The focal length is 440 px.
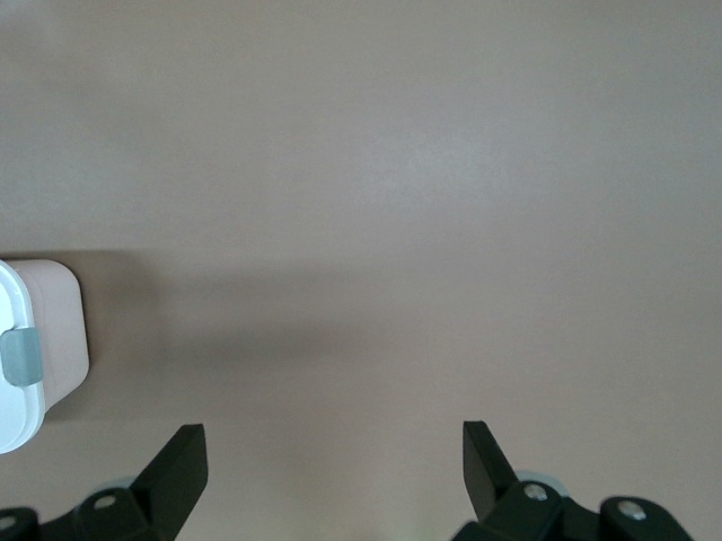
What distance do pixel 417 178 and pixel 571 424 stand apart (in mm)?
433

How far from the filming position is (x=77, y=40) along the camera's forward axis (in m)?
0.58

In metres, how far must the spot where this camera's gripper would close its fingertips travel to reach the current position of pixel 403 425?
0.53

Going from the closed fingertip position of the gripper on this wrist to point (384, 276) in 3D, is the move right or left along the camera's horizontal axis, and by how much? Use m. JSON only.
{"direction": "right", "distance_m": 0.040}

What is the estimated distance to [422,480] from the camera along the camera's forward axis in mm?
669

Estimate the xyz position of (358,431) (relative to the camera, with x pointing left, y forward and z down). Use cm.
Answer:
(0.8, 65.8, 24.0)

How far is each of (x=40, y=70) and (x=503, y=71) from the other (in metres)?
0.63

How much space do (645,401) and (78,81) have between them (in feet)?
3.05

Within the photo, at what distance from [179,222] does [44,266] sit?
0.581ft

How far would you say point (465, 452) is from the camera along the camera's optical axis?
19.2 centimetres

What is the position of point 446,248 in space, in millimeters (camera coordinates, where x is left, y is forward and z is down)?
(-116, 616, -34)

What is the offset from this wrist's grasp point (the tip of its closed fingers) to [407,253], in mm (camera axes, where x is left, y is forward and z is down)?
(-73, 454, -87)

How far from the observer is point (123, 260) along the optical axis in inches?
24.57

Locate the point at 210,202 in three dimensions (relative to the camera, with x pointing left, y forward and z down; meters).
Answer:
(0.215, 0.611, -0.098)

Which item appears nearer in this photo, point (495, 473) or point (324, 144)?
point (495, 473)

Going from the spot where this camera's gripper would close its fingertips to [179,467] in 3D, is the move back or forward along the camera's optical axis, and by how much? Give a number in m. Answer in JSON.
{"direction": "back", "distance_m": 0.035}

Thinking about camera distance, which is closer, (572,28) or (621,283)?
(572,28)

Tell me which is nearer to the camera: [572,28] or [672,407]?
[572,28]

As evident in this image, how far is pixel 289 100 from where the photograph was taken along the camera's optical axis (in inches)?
23.24

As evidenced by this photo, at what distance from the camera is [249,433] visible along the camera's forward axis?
0.66m

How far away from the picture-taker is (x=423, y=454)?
2.172 feet

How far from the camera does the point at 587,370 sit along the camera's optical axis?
0.64 m

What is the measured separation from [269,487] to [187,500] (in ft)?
2.00

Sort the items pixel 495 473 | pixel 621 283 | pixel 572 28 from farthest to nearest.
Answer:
1. pixel 621 283
2. pixel 572 28
3. pixel 495 473

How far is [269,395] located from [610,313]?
51.4 centimetres

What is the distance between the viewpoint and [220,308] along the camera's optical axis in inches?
24.90

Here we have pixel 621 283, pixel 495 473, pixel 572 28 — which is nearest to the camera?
pixel 495 473
